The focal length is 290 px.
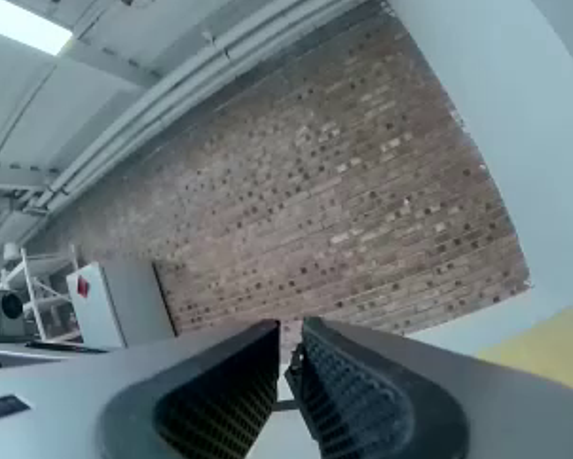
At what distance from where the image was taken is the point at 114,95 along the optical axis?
220.7 cm

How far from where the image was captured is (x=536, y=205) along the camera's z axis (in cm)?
106.8

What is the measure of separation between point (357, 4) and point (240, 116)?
1251mm

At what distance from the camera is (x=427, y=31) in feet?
4.162

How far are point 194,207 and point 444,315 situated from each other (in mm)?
2015

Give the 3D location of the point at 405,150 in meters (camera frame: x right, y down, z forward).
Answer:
(0.751, -0.481, 1.681)

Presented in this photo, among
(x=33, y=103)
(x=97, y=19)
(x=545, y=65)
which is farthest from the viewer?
(x=33, y=103)

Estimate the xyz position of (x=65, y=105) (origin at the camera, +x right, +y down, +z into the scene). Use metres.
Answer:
(-1.980, -1.028, 2.025)

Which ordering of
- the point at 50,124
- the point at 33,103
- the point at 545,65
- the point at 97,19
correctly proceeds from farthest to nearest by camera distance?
the point at 50,124, the point at 33,103, the point at 97,19, the point at 545,65

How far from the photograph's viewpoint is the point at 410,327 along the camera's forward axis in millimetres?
1761

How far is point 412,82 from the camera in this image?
1.610 meters

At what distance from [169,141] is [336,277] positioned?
1853 millimetres

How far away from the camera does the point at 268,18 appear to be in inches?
60.38

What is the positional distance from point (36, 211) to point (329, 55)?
3.773 m

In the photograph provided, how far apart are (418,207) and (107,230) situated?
300.4cm

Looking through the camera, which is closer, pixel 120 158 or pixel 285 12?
pixel 285 12

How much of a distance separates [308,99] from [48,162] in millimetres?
3035

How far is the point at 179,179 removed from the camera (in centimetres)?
239.6

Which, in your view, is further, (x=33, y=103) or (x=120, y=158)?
(x=120, y=158)

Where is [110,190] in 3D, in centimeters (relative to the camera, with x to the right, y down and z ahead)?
(-188.6, -36.8, 279.7)

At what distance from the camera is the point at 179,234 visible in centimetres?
243.3

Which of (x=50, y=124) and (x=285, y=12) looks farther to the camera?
(x=50, y=124)

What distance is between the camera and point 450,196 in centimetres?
160.0
